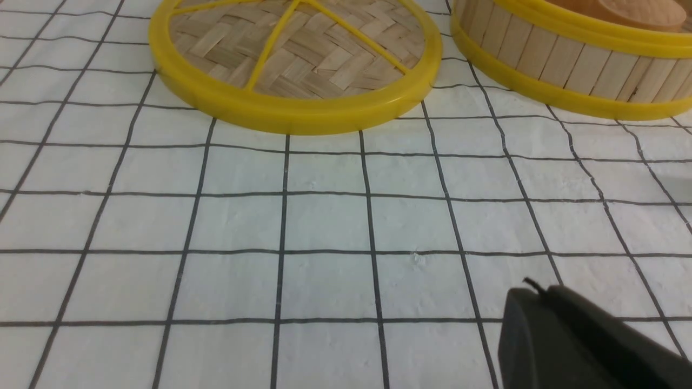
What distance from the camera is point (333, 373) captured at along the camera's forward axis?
0.209 m

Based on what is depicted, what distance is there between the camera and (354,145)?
315 mm

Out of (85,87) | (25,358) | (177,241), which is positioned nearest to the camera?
(25,358)

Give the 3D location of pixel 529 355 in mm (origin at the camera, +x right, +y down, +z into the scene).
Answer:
(34, 29, 93)

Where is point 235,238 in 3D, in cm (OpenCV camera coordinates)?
(-5.8, 2.0, 25.4)

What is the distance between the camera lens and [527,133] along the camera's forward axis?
1.116 feet

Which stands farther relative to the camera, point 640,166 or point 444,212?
point 640,166

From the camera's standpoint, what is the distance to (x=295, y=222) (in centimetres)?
26.4

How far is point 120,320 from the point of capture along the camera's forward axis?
21.7 centimetres

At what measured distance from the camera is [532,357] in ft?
0.297

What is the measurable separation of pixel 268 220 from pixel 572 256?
167 mm

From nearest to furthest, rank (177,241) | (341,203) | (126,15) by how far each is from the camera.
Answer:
(177,241), (341,203), (126,15)

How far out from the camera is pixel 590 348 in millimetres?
90

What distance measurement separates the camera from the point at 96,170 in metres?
0.277

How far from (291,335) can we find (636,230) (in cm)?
21.0

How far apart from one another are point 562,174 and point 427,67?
123mm

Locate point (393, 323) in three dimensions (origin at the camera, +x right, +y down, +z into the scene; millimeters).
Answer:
(21, 58, 228)

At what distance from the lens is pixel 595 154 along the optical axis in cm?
33.1

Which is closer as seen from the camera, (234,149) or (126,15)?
(234,149)

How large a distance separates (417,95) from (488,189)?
0.092 meters

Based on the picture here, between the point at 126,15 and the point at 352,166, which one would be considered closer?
the point at 352,166

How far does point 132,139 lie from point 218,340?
149 millimetres

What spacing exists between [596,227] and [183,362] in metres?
0.233
